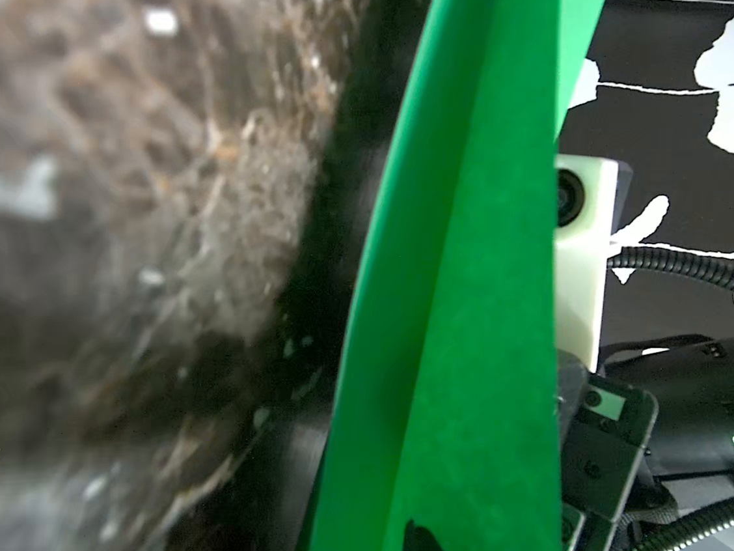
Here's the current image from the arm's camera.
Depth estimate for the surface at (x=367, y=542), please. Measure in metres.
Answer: About 0.089 metres.
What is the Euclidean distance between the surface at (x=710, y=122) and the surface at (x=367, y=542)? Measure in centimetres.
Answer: About 74.9 centimetres.
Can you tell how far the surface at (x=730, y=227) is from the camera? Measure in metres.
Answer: About 0.622 metres.
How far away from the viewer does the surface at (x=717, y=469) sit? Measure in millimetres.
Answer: About 202 millimetres.
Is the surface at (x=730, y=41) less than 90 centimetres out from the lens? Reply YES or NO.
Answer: YES.
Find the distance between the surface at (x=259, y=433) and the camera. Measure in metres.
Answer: About 0.078 metres.
